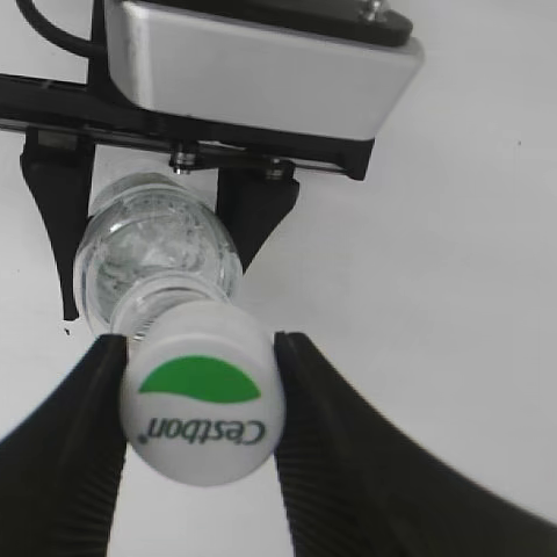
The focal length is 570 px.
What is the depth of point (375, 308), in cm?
32.8
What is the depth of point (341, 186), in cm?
31.8
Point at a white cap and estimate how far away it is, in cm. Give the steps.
Location: (201, 391)
Edges: (203, 302), (203, 485)
Span in pixels = 485 - 302 = 183 px
True span ~ 3.4 cm
Distance = focal length * true span / span in pixels = 570 * 3.4 / 183 = 10.6 cm
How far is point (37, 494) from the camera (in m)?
0.067
